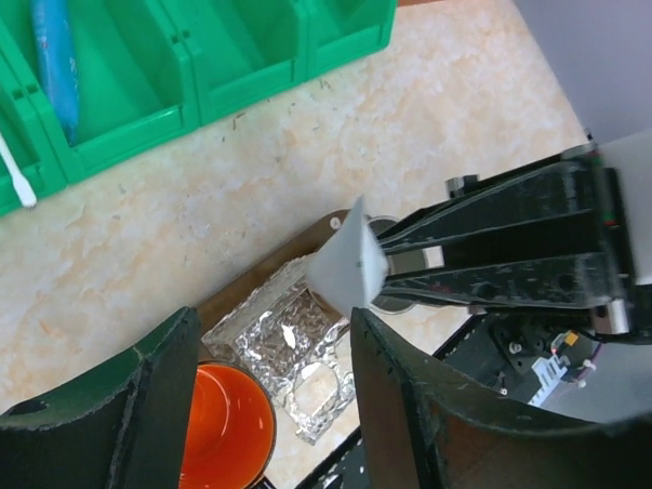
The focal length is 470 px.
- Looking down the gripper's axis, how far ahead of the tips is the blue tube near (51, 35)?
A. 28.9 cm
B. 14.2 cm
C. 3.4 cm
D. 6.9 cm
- A
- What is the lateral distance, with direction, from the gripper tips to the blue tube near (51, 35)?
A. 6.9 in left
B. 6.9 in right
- A
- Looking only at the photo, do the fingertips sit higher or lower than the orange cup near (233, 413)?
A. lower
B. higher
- B
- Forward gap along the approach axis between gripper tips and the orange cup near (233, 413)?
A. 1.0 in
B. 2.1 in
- B
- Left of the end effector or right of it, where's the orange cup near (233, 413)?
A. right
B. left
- B
